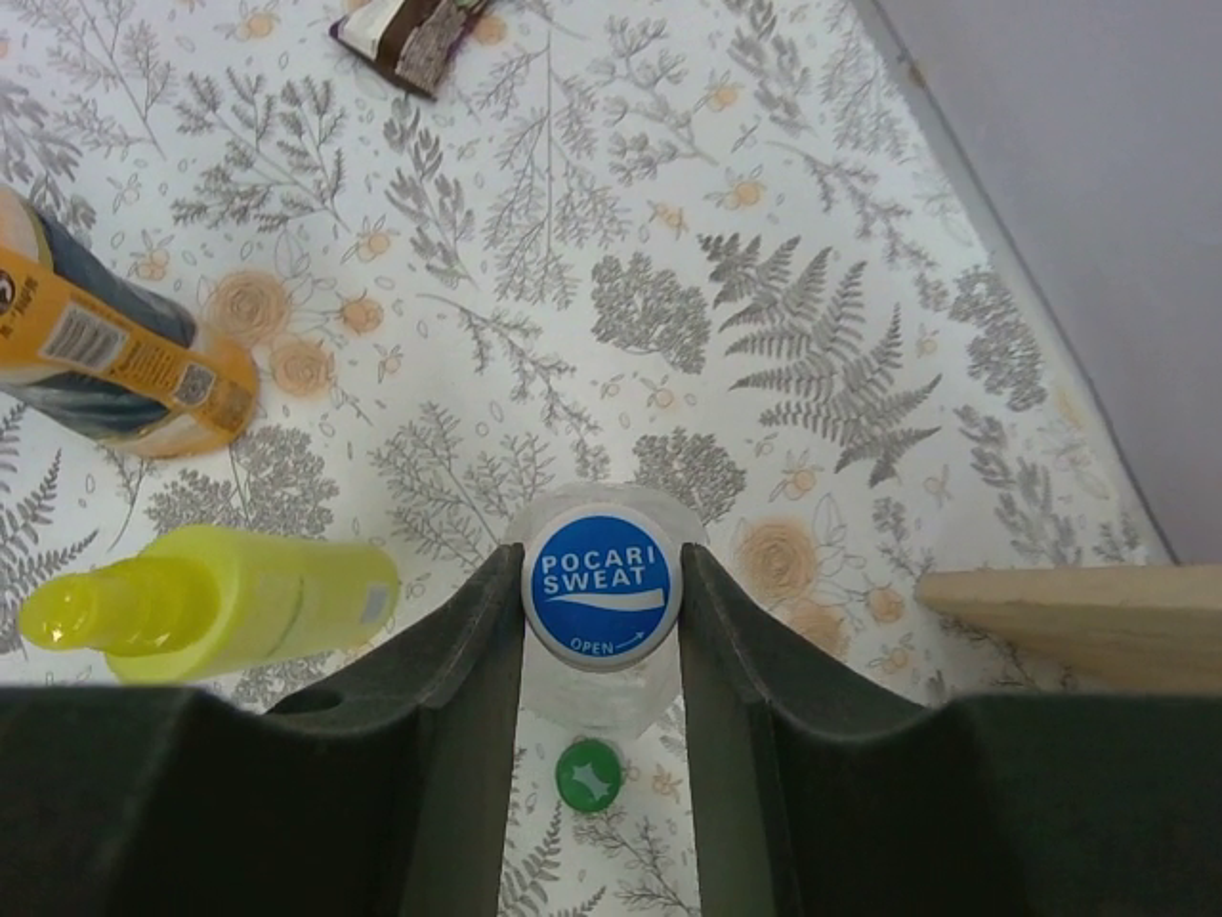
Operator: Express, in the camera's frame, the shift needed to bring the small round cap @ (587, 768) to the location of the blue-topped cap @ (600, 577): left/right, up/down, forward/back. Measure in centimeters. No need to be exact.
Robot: right: 1 centimeter, up: 12 centimeters and back: 21 centimeters
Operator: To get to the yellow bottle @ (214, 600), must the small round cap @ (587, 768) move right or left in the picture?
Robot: left
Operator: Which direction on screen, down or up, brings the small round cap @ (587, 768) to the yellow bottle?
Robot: up
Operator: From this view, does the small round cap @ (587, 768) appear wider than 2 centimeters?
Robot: yep
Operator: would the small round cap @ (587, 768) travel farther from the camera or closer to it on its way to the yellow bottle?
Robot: closer
